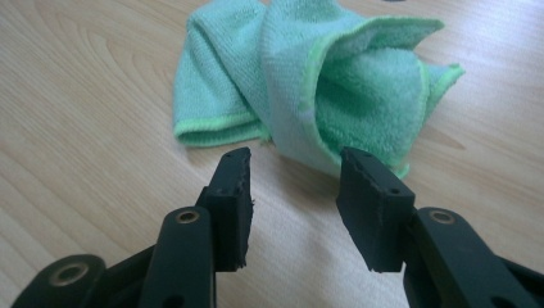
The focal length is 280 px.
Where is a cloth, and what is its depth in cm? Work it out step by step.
Location: (334, 82)
Endpoints: (179, 59), (434, 106)
Size in pixels = sqrt((434 - 179)^2 + (106 - 59)^2) = 259 px
Real size ≈ 15.2 cm
Distance from the camera = focal length * real size / size in pixels = 280 * 15.2 / 259 = 16.4 cm
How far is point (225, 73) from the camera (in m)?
0.16
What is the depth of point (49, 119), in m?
0.18
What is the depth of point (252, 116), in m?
0.17
